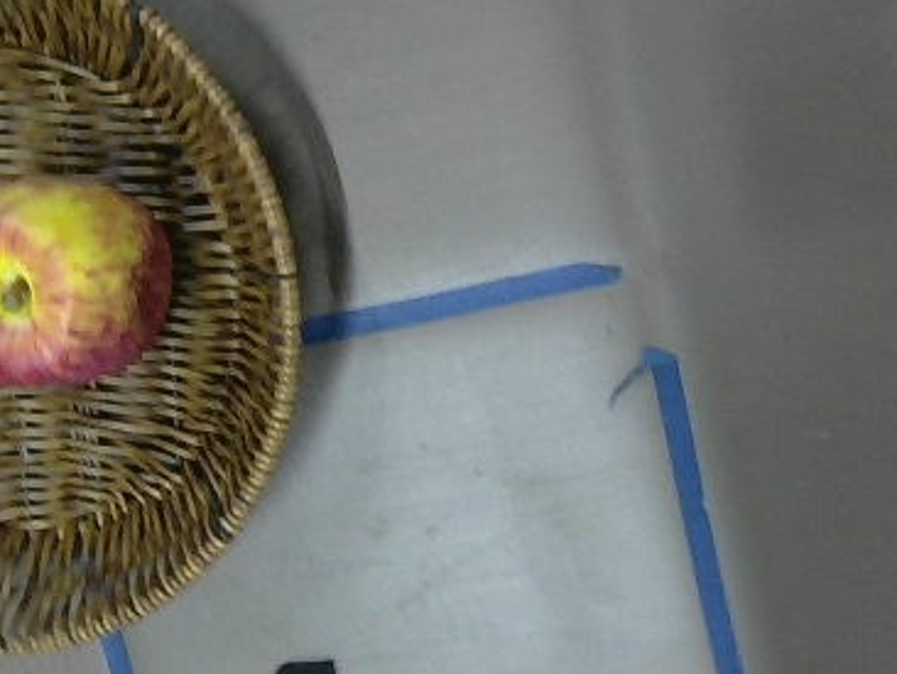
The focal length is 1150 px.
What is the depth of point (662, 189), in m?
0.41
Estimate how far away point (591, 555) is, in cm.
43.4
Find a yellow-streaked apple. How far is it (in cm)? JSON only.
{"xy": [50, 273], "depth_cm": 37.1}
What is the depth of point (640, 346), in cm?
41.7
